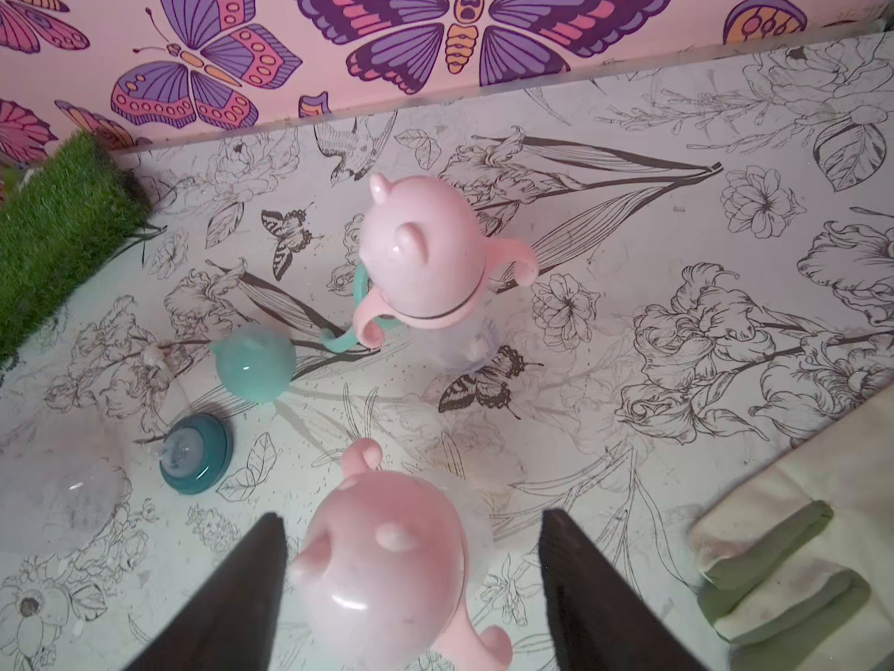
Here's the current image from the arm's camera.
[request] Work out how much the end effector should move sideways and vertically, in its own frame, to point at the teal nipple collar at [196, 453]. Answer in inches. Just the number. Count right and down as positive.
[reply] [-7.6, 7.1]
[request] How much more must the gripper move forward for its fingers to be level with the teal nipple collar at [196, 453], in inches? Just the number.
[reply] 7.9
